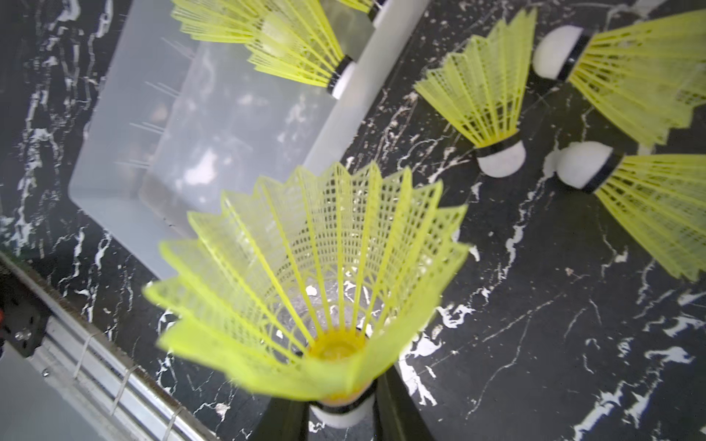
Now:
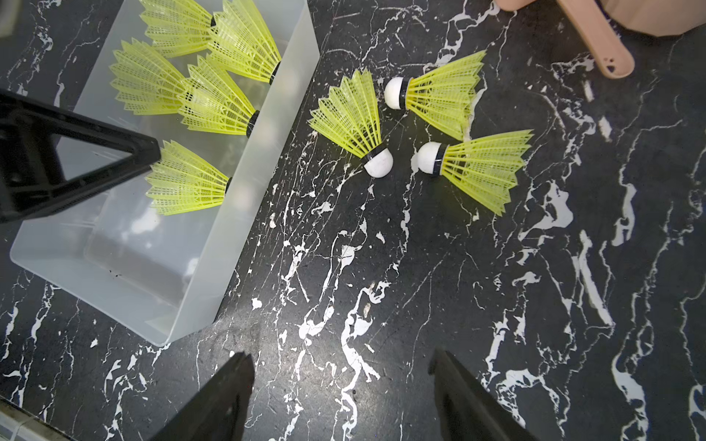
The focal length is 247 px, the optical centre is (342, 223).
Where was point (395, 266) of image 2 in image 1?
[485, 292]
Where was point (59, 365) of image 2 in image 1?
[120, 295]
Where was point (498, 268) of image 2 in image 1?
[630, 331]
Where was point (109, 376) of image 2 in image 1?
[163, 319]
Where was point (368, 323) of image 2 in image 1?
[436, 346]
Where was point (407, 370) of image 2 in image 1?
[471, 408]
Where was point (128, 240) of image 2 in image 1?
[182, 190]
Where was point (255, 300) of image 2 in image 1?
[309, 286]
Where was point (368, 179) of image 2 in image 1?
[475, 174]
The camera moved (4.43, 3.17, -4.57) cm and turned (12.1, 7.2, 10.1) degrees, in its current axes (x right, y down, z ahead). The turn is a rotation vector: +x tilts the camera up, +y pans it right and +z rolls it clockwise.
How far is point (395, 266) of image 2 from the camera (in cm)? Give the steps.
In image 1: (485, 292)
Lens distortion: small
Corrected for the turn = (485, 292) rotated by (-12.1, -7.2, -10.1) degrees = (469, 321)
Shift in x = 469 − 395 = 74 px
Pixels from centre = 469 − 342 = 127 px
Depth = (focal length × move right − pixels from centre × move ahead) ÷ shift = (247 × 4.43 − 127 × (-4.57)) ÷ 74 = (1094.21 − (-580.39)) ÷ 74 = 1674.6 ÷ 74 = 22.6 cm
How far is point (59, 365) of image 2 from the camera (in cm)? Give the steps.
In image 1: (120, 295)
Lens distortion: small, but non-square pixels can throw off triangulation
Depth by eye ≈ 26.3 cm
